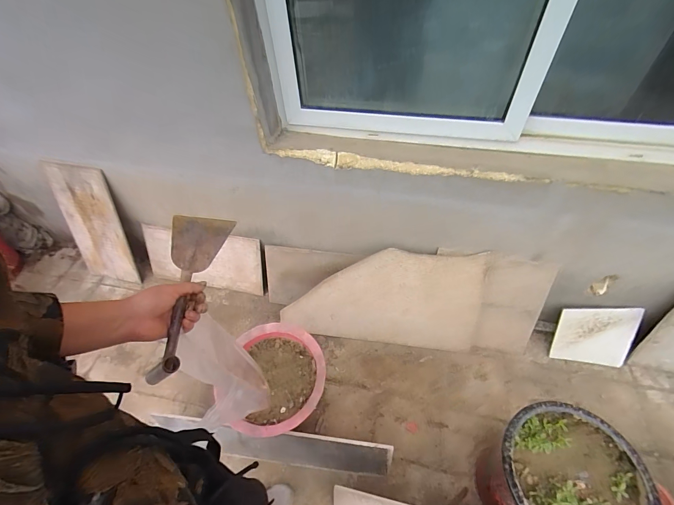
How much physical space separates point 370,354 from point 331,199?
668 millimetres

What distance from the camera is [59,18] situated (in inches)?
40.41

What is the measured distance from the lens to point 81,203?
4.542 feet

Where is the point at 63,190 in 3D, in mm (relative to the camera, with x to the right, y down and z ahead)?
(-1146, -261, 1364)

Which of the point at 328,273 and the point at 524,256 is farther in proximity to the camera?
the point at 328,273

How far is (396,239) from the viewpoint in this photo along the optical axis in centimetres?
122.7

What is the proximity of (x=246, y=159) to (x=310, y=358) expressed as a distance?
68.4cm

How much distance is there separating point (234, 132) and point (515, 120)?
32.56 inches

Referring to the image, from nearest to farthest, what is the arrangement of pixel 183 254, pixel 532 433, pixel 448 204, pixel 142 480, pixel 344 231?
1. pixel 142 480
2. pixel 183 254
3. pixel 532 433
4. pixel 448 204
5. pixel 344 231

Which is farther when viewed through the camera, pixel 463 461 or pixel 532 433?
pixel 463 461

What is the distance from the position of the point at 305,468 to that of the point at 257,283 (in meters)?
0.758

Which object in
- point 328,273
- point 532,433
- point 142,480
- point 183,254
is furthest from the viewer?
point 328,273

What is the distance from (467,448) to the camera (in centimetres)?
116.1

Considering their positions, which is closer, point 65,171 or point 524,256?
point 524,256

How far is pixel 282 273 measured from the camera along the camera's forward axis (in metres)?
1.447

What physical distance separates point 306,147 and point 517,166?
2.221 feet

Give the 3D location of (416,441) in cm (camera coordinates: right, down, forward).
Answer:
(28.5, 68.1, 117.8)

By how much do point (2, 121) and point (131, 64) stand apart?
61.0cm

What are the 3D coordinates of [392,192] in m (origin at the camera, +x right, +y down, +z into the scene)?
(0.182, -0.198, 1.071)

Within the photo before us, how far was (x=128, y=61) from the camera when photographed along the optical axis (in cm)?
105.6

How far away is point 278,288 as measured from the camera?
1490 millimetres

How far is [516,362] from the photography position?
1.336m

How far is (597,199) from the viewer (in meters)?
0.962
